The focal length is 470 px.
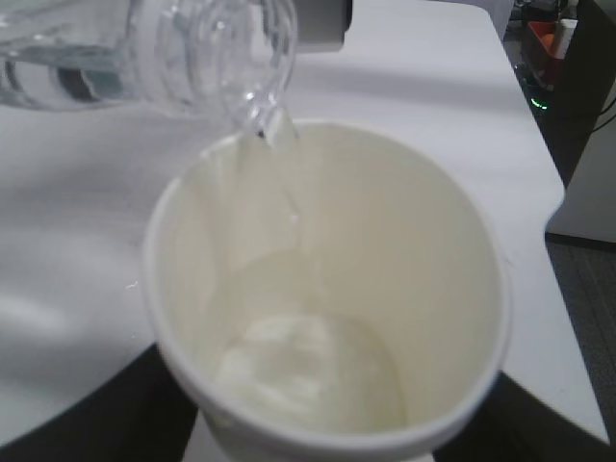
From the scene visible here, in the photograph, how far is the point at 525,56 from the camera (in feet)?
5.034

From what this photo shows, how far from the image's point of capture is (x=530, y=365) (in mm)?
186

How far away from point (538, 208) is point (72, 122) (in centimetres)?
28.5

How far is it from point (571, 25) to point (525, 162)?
1.244 metres

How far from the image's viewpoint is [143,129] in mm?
304

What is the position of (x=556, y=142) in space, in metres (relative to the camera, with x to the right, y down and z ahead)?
(0.607, -0.177, 1.165)

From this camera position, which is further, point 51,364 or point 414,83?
point 414,83

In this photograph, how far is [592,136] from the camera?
3.348 feet

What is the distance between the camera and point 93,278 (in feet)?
0.679

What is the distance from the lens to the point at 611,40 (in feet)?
3.135

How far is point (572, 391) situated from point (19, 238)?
0.796ft

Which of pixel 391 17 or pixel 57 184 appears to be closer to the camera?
pixel 57 184

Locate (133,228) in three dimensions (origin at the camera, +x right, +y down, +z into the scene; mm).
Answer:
(-86, 7, 233)

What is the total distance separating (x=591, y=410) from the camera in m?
0.173

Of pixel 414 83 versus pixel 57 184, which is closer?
pixel 57 184

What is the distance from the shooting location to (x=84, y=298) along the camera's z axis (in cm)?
19.8

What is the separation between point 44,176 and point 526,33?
163.3 centimetres
